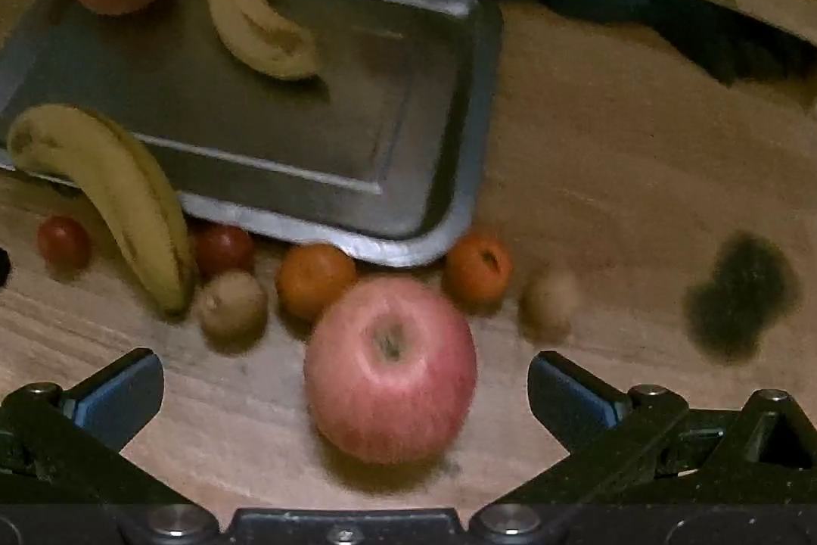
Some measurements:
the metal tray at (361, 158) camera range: 28.5 cm.
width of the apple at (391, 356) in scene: 5.9 cm.
